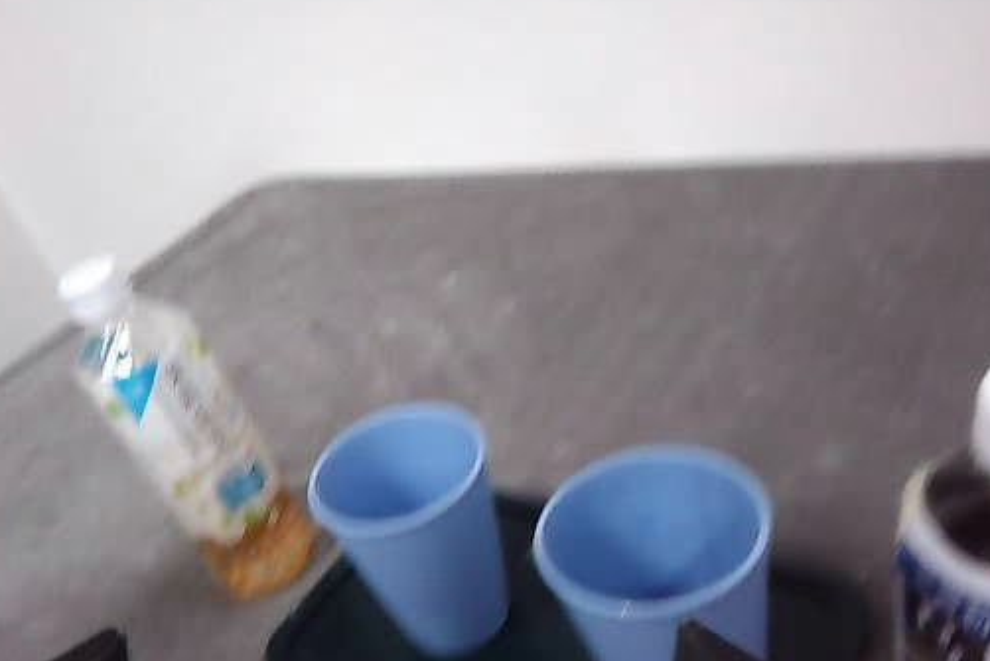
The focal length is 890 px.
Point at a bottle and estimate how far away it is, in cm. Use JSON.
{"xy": [150, 373], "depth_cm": 43.7}
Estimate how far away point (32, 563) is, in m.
0.623
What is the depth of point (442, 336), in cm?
67.2
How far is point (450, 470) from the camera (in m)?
0.420
